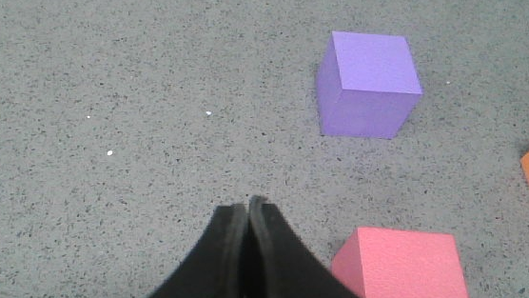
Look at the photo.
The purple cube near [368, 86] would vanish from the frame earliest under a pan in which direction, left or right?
Left.
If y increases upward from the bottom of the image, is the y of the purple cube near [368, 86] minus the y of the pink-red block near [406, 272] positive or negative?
Positive.
